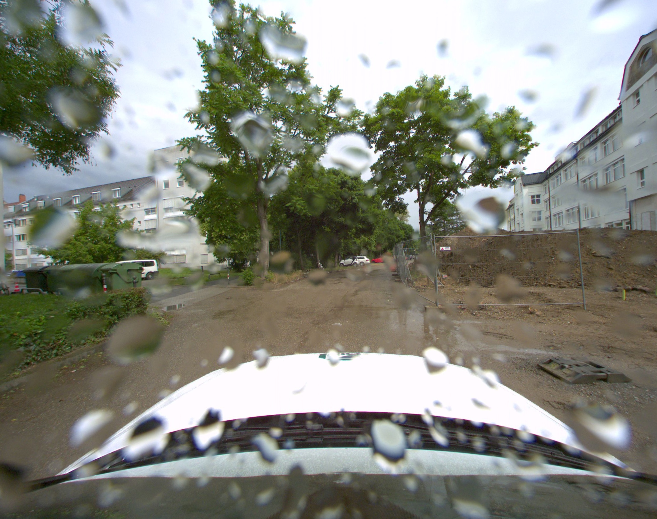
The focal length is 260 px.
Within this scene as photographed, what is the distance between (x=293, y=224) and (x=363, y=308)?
13.9 metres

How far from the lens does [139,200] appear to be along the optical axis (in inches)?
1751

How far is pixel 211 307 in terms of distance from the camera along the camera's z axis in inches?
328

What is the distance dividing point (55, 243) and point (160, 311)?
3058 centimetres

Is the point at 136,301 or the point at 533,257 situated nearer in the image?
the point at 136,301

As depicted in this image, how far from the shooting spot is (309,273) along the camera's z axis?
20041 mm

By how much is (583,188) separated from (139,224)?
7515cm

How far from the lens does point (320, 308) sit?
766 cm

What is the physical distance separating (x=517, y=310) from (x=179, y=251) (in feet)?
150

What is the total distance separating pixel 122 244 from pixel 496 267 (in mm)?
35155

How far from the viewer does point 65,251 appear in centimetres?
2729

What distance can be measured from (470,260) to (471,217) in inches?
2430

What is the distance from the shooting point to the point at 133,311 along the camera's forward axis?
5393mm

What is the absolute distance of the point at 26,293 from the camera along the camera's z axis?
11887 millimetres

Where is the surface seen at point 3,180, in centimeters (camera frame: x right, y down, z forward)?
(-1751, -420, 1434)

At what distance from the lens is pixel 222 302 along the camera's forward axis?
30.3 ft

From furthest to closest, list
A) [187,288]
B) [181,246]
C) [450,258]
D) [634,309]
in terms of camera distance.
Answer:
[181,246], [450,258], [187,288], [634,309]

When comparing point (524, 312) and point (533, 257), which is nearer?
point (524, 312)

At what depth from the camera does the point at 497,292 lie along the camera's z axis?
8.43 meters

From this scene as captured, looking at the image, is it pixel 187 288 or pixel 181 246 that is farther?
pixel 181 246

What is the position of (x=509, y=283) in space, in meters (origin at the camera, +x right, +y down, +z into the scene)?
(7.49, 1.00, 10.40)

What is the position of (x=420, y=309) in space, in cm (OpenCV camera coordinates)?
(250, 135, 688)

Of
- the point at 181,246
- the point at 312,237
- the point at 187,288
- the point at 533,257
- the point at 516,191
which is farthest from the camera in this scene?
the point at 516,191
